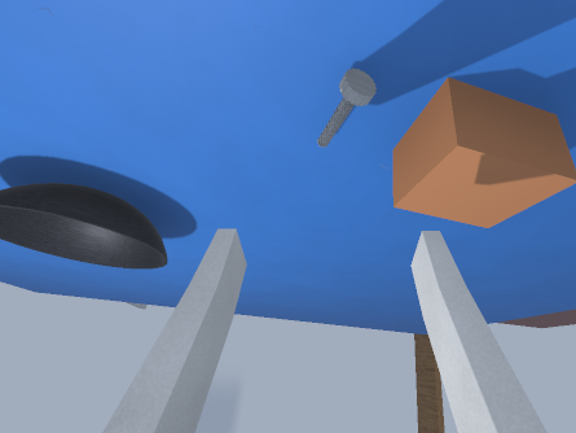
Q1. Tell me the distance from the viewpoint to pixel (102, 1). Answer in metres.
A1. 0.118 m

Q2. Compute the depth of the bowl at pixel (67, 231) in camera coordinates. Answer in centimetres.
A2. 31.4 cm

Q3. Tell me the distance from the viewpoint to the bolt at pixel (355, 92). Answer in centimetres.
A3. 11.3 cm

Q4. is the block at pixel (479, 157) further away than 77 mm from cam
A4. yes

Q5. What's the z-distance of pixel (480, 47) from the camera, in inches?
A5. 3.9 in

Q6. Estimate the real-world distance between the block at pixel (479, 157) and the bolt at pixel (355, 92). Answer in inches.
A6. 2.1 in

